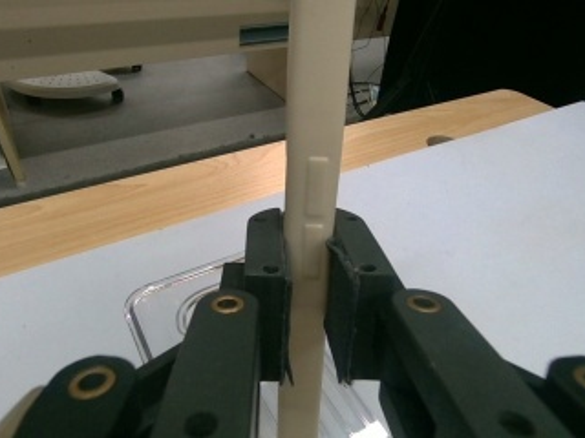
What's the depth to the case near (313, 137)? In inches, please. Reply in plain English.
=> The depth of the case near (313, 137) is 3.3 in.
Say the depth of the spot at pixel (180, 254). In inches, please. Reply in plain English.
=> The estimated depth of the spot at pixel (180, 254) from the camera is 10.4 in.
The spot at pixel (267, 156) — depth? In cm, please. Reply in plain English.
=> The camera is separated from the spot at pixel (267, 156) by 40.5 cm.
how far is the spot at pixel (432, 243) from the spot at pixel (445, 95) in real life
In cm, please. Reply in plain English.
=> Between the spot at pixel (445, 95) and the spot at pixel (432, 243), the distance is 137.7 cm.
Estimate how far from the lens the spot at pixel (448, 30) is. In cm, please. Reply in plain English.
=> The distance between the lens and the spot at pixel (448, 30) is 134.0 cm.
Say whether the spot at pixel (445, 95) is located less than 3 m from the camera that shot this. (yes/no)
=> yes
